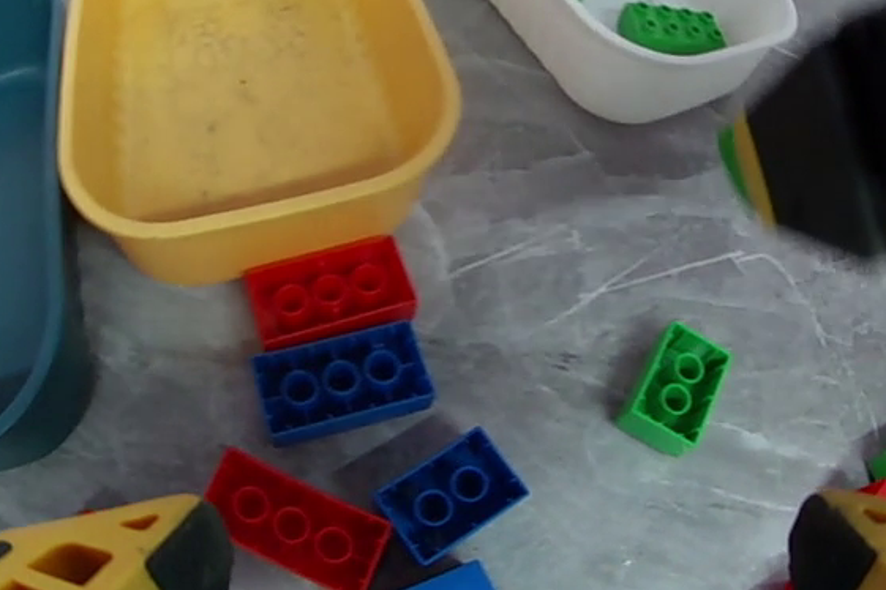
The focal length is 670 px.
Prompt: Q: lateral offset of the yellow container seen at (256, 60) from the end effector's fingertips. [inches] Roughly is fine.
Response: Left: 5 in

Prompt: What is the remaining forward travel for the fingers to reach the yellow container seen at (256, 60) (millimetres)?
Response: 271 mm

